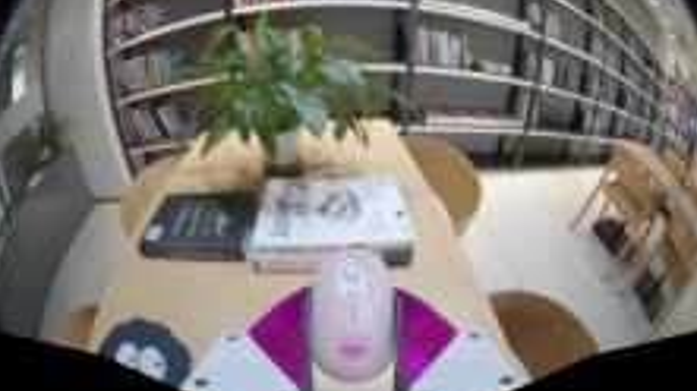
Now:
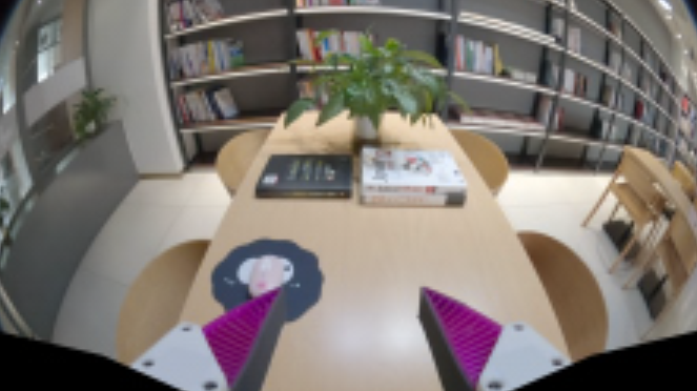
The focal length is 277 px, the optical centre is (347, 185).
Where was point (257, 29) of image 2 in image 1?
[198, 36]
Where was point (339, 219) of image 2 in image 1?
[224, 294]
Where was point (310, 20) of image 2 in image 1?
[252, 20]
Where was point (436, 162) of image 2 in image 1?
[372, 197]
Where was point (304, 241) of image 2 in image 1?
[178, 327]
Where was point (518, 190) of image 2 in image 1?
[495, 194]
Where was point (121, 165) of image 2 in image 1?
[77, 190]
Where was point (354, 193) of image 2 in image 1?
[248, 255]
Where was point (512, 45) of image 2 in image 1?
[482, 34]
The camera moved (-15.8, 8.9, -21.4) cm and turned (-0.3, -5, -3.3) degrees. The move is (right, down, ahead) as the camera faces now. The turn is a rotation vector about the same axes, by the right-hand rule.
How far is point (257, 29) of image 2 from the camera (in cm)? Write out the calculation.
Same point in image 1: (198, 36)
Lens distortion: too large to triangulate
Depth by eye ≈ 190.0 cm
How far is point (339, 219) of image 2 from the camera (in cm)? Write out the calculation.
Same point in image 1: (224, 294)
Lens distortion: too large to triangulate
Depth by eye ≈ 62.7 cm
